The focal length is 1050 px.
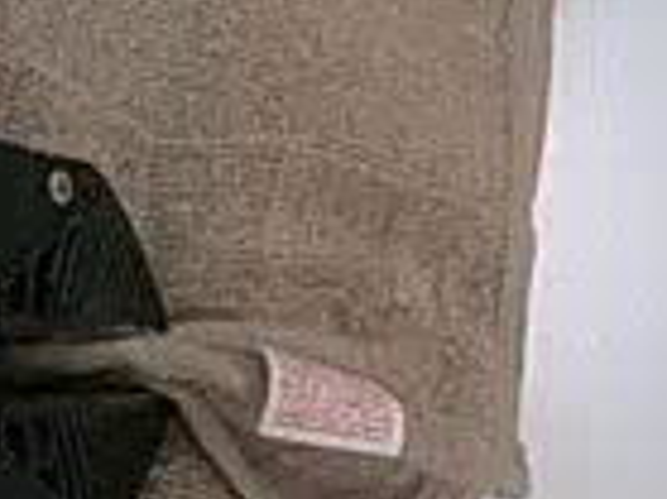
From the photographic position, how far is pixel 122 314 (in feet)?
0.61

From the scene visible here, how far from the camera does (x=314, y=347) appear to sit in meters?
0.21

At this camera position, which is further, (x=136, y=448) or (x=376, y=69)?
(x=376, y=69)

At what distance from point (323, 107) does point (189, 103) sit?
0.095ft

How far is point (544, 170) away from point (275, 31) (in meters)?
0.09

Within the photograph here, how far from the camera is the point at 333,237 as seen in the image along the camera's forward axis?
22.1 centimetres

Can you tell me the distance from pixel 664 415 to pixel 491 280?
0.08m

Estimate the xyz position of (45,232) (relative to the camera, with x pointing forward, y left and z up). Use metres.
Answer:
(0.172, 0.043, 0.002)

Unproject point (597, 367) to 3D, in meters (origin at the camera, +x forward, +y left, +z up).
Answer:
(0.276, -0.072, -0.032)

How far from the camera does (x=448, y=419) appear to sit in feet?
0.72

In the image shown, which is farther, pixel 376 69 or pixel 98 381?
pixel 376 69

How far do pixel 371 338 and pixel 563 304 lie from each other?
0.08m

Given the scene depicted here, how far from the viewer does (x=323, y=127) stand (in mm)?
228

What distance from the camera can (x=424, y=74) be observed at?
24.9cm

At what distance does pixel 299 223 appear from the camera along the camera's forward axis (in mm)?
218

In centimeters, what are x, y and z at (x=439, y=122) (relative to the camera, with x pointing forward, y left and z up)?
(24.6, -2.5, 2.9)

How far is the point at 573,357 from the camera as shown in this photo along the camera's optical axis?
0.896 feet

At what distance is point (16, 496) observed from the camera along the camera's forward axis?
0.535 feet

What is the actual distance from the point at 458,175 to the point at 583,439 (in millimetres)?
80

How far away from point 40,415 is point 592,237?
0.562 ft
